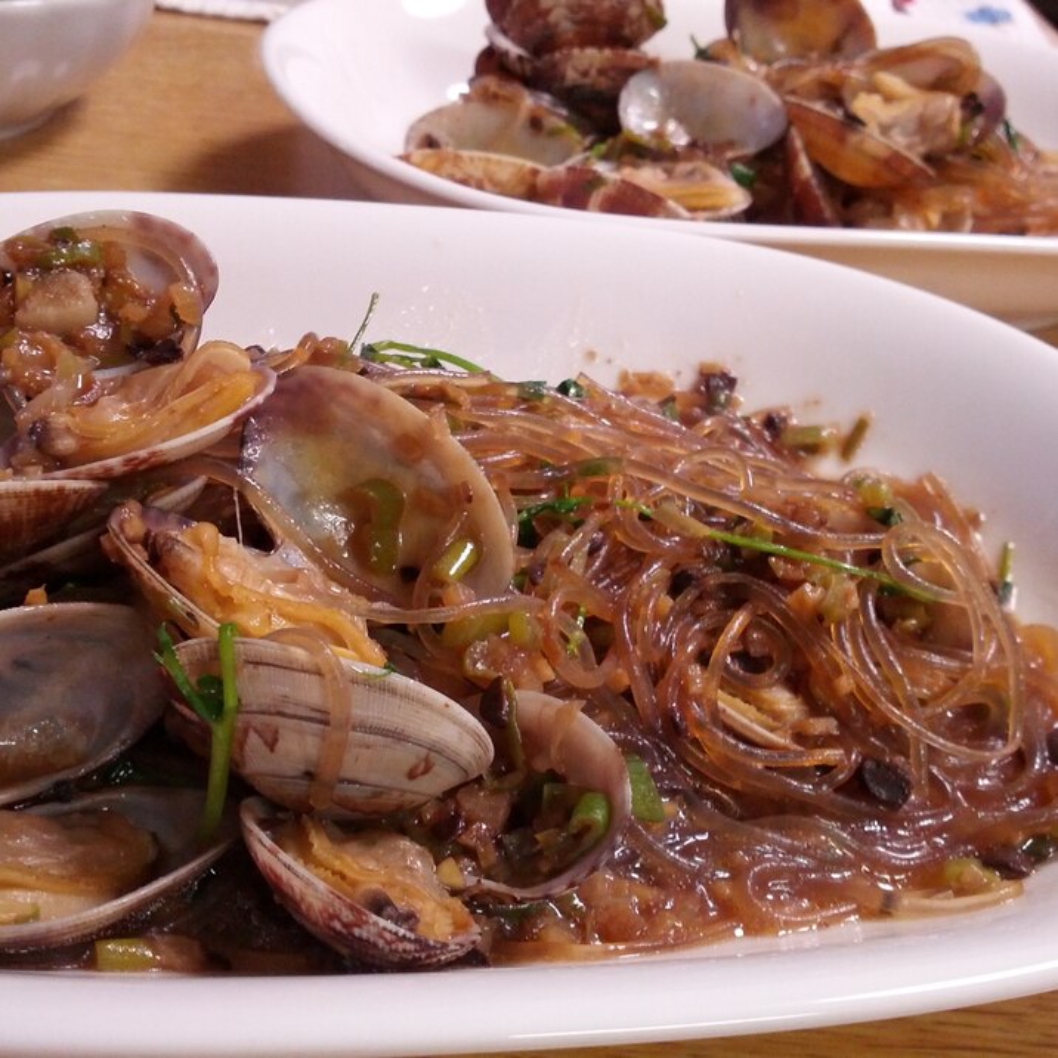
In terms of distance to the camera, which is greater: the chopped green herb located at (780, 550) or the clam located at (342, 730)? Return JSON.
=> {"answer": "chopped green herb"}
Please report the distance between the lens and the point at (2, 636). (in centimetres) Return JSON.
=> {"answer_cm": 19.2}
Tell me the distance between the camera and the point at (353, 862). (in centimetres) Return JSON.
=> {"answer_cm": 19.0}
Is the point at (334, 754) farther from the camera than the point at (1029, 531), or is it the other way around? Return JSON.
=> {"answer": "point at (1029, 531)"}
